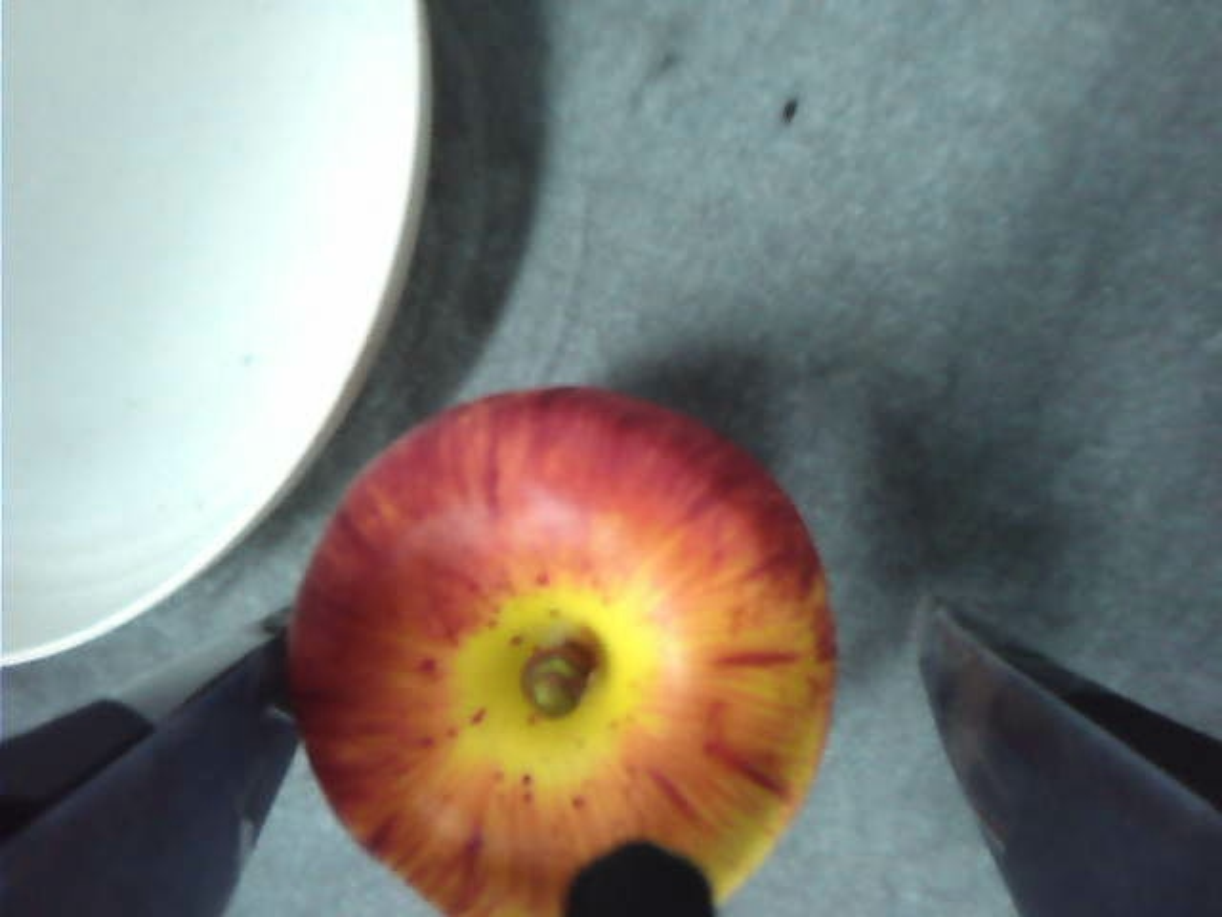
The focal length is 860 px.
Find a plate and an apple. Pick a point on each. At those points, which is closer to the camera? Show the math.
Plate: at (174, 287), depth: about 18.0 cm
Apple: at (564, 652), depth: about 9.9 cm
Depths: 9.9 < 18.0
Closer: apple
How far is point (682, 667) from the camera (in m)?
0.094
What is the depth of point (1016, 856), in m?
0.108
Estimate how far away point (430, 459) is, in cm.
10.1
